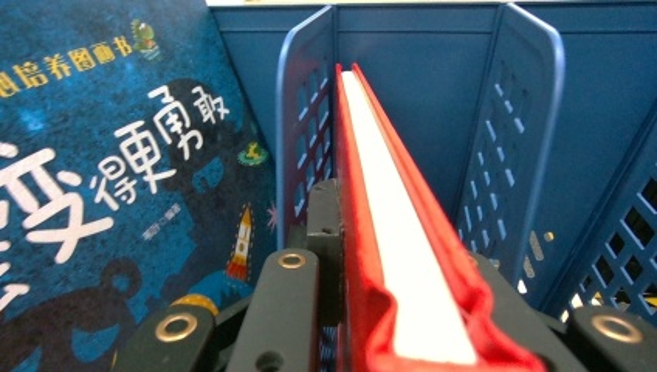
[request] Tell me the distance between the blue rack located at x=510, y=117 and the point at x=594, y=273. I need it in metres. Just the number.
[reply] 0.140
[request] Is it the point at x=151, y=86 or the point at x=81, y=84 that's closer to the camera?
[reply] point at x=81, y=84
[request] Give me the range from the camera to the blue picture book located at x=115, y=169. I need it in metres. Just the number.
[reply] 0.129
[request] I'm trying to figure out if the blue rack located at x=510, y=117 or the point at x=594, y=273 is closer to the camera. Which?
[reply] blue rack located at x=510, y=117
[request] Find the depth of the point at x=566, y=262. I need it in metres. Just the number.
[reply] 0.229
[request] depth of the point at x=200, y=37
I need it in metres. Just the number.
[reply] 0.175
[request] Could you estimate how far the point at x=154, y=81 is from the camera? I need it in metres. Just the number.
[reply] 0.148
